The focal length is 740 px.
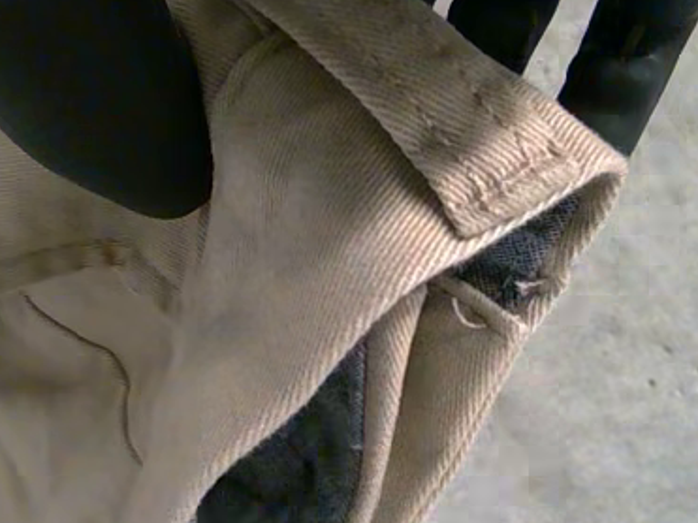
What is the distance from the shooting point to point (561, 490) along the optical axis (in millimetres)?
583

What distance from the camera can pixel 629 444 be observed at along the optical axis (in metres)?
0.568

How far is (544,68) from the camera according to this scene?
581 mm

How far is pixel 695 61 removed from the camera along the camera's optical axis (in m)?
0.549

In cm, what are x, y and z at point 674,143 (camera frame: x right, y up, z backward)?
(23.9, 8.6, -55.5)

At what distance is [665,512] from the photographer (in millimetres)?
560

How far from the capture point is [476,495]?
604mm

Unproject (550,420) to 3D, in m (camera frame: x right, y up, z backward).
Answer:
(0.156, -0.124, -0.585)

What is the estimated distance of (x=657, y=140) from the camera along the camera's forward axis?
558mm

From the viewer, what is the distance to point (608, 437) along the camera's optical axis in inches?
22.53

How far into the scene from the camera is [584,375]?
577mm
